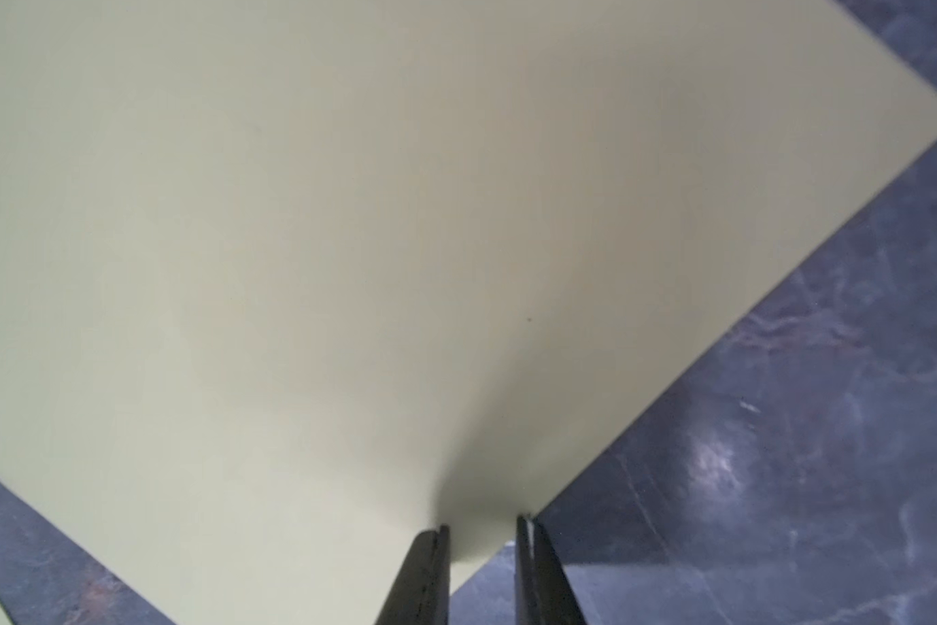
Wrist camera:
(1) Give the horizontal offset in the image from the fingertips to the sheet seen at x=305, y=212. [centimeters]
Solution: Left 3.3 centimeters
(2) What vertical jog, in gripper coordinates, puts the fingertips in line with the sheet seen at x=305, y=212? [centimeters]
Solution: Up 6.4 centimeters
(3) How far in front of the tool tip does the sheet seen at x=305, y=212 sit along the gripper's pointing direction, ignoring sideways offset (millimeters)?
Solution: Approx. 22 millimeters
